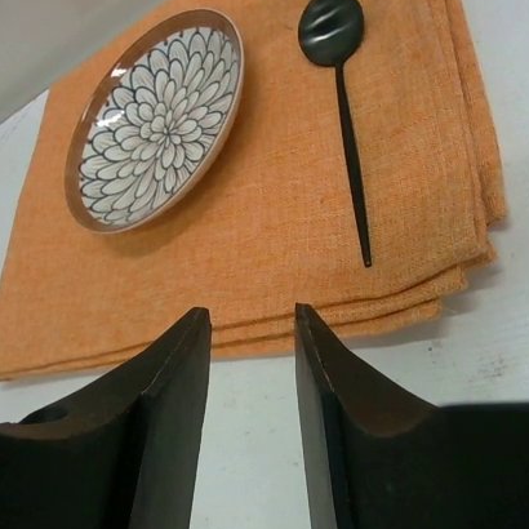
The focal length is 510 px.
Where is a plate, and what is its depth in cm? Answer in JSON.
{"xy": [156, 121], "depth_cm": 45.3}
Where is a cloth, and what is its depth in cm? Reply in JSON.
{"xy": [259, 240], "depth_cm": 33.1}
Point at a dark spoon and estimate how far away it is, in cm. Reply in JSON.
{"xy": [332, 25], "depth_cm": 34.2}
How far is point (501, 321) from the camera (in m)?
0.242
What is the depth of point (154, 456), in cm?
7.9
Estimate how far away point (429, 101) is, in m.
0.286
